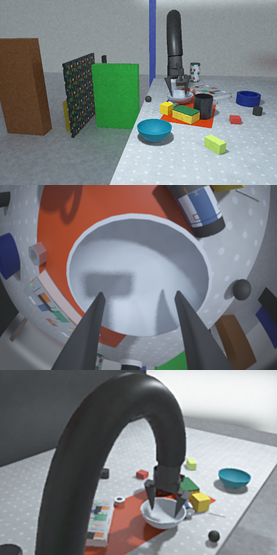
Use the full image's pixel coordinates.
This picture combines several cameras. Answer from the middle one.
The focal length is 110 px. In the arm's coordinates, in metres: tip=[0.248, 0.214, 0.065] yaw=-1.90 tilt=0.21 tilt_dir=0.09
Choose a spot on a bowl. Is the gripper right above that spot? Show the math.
Bowl: pixel (138, 272)
Spot straight below the gripper: (141, 278)
Gap right in the picture ≈ -0.004 m
Gap up in the picture ≈ 0.007 m
Picture right, in the arm's axes = (cos(yaw), sin(yaw)) = (cos(-1.90), sin(-1.90)) = (-0.323, -0.946)
Picture up, in the arm's axes = (-sin(yaw), cos(yaw)) = (0.946, -0.323)
Move = gap right × picture right + gap up × picture up = -0.004 × (-0.323, -0.946) + 0.007 × (0.946, -0.323) = (0.008, 0.002) m
Goal = tip + move = (0.248, 0.214) + (0.008, 0.002) = (0.256, 0.216) m
Distance to move = √(0.008² + 0.002²) = 0.008 m
Lined up (within 0.02 m)? 0.008 < 0.02, so yes
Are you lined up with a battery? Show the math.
Battery: pixel (194, 198)
Spot straight below the gripper: (141, 278)
Gap right in the picture ≈ 0.039 m
Gap up in the picture ≈ 0.083 m
Picture right, in the arm's axes = (cos(yaw), sin(yaw)) = (cos(-1.90), sin(-1.90)) = (-0.323, -0.946)
Picture up, in the arm's axes = (-sin(yaw), cos(yaw)) = (0.946, -0.323)
Move = gap right × picture right + gap up × picture up = 0.039 × (-0.323, -0.946) + 0.083 × (0.946, -0.323) = (0.066, -0.064) m
Goal = tip + move = (0.248, 0.214) + (0.066, -0.064) = (0.314, 0.150) m
Distance to move = √(0.066² + (-0.064)²) = 0.092 m
Lined up (within 0.02 m)? 0.092 ≥ 0.02, so no
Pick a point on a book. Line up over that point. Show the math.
Book: pixel (52, 304)
Spot straight below the gripper: (141, 278)
Gap right in the picture ≈ -0.155 m
Gap up in the picture ≈ -0.052 m
Picture right, in the arm's axes = (cos(yaw), sin(yaw)) = (cos(-1.90), sin(-1.90)) = (-0.323, -0.946)
Picture up, in the arm's axes = (-sin(yaw), cos(yaw)) = (0.946, -0.323)
Move = gap right × picture right + gap up × picture up = -0.155 × (-0.323, -0.946) + (-0.052) × (0.946, -0.323) = (0.001, 0.163) m
Goal = tip + move = (0.248, 0.214) + (0.001, 0.163) = (0.249, 0.377) m
Distance to move = √(0.001² + 0.163²) = 0.163 m
Lined up before moving (within 0.02 m)? 0.163 ≥ 0.02, so no
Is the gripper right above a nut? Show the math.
Nut: pixel (39, 252)
Spot straight below the gripper: (141, 278)
Gap right in the picture ≈ -0.145 m
Gap up in the picture ≈ 0.039 m
Picture right, in the arm's axes = (cos(yaw), sin(yaw)) = (cos(-1.90), sin(-1.90)) = (-0.323, -0.946)
Picture up, in the arm's axes = (-sin(yaw), cos(yaw)) = (0.946, -0.323)
Move = gap right × picture right + gap up × picture up = -0.145 × (-0.323, -0.946) + 0.039 × (0.946, -0.323) = (0.084, 0.125) m
Goal = tip + move = (0.248, 0.214) + (0.084, 0.125) = (0.332, 0.339) m
Distance to move = √(0.084² + 0.125²) = 0.151 m
Lined up (within 0.02 m)? 0.151 ≥ 0.02, so no
